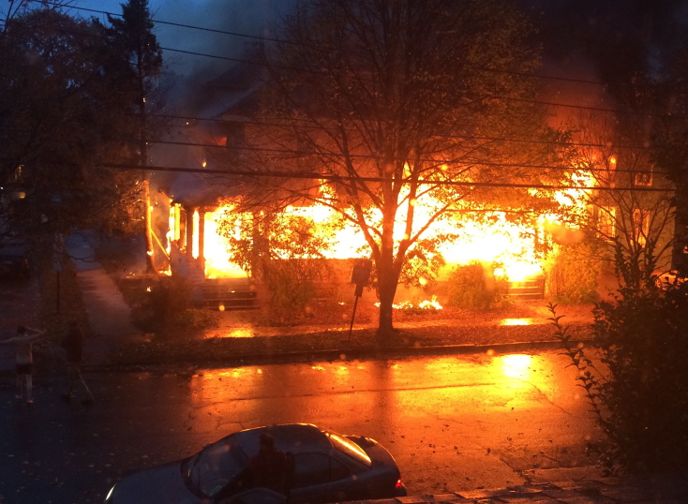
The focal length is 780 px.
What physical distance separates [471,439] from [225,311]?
42.5 ft

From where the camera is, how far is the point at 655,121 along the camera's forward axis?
23088 mm

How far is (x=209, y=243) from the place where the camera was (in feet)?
81.3

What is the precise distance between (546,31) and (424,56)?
20291 millimetres

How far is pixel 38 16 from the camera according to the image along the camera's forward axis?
8.18 m

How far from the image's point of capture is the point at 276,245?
65.3 feet

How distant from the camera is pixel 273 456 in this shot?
796cm

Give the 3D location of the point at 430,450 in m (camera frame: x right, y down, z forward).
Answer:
(1.25, 2.85, 11.21)

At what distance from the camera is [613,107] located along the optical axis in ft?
85.2

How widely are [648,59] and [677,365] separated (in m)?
29.9

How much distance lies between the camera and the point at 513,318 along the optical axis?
23663 mm

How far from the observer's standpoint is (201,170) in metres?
14.0

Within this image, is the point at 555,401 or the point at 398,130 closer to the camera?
the point at 555,401

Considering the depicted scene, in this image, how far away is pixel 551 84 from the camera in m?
29.3

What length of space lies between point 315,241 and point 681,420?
45.4 ft

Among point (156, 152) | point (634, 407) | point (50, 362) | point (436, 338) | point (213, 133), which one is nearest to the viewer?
point (634, 407)

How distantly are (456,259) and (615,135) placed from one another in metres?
6.45

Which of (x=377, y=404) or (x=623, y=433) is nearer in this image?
(x=623, y=433)

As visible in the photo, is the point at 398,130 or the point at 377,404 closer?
the point at 377,404

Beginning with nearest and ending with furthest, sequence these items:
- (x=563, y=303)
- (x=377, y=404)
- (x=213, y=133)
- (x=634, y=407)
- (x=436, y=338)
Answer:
(x=634, y=407), (x=377, y=404), (x=436, y=338), (x=563, y=303), (x=213, y=133)

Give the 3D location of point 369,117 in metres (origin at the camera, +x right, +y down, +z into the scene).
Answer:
(0.63, -3.31, 19.10)

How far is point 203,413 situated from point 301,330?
793cm

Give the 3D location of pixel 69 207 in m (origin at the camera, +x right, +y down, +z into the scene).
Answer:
(-3.25, -0.53, 9.25)
